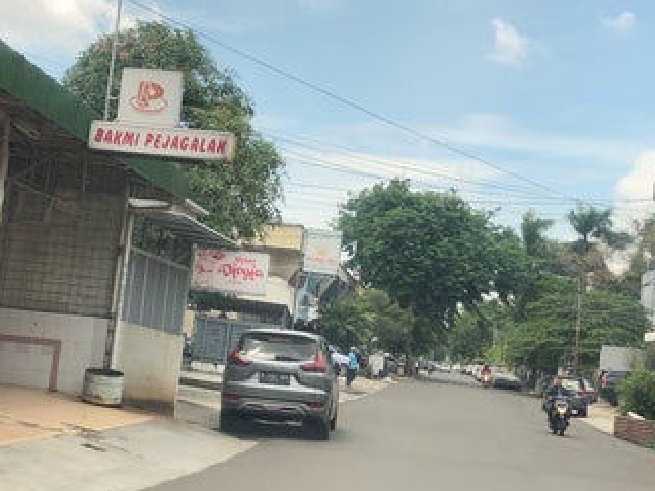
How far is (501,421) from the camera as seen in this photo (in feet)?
95.6

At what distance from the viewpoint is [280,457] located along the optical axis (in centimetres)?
1396

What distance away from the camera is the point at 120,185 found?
55.7 feet

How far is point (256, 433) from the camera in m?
17.3

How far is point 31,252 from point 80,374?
2147 mm

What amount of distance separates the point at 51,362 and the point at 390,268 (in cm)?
4712

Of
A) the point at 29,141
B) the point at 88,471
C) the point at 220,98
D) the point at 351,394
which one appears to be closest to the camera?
the point at 88,471

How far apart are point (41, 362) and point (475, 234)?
48.5 metres

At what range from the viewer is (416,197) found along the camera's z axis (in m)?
63.8

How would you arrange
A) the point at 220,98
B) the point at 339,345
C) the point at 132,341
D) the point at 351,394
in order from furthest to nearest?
the point at 339,345, the point at 351,394, the point at 220,98, the point at 132,341

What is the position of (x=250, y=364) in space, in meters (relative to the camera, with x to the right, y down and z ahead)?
(-1.16, 1.78, 15.92)

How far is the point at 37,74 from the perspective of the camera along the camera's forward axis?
11620 millimetres

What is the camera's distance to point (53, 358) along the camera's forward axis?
16780 mm

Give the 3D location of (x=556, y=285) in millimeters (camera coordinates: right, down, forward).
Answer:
(14937, 2589, 70395)

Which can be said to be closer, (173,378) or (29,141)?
(29,141)

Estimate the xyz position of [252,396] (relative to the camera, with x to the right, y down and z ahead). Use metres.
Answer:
(-1.12, 2.25, 15.83)

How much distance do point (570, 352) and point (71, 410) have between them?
53.1 meters

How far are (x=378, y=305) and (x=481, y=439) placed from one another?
4156cm

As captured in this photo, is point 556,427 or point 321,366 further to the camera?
point 556,427

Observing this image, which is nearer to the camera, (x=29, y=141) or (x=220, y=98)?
(x=29, y=141)

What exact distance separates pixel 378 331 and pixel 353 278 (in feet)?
36.8

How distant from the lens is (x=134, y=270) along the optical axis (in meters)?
17.9

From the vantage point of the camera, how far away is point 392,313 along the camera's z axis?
6242 centimetres
